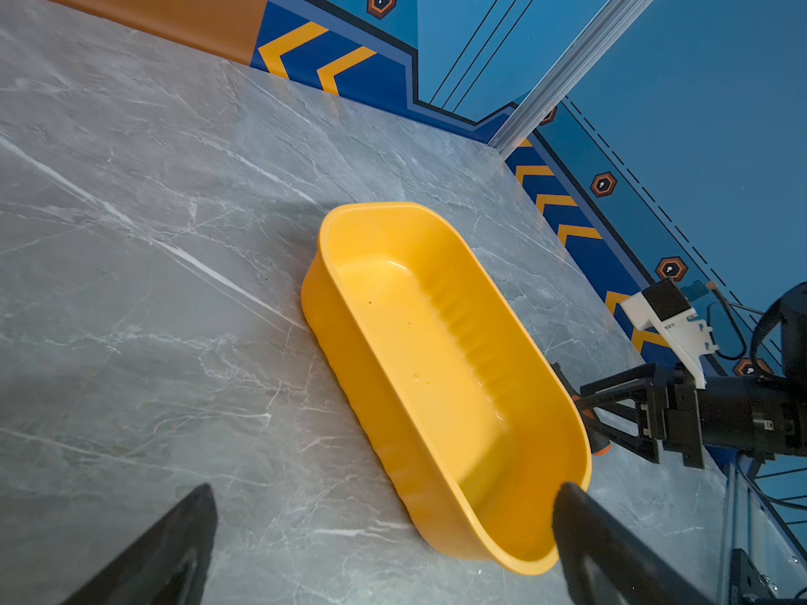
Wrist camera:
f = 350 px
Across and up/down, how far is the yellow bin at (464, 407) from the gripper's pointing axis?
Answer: Right by 6.8 cm / down by 12.6 cm.
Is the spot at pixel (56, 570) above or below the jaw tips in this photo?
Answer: Below.
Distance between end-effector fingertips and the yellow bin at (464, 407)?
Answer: 22.7 cm.
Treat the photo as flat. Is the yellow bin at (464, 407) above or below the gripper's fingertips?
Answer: Above.
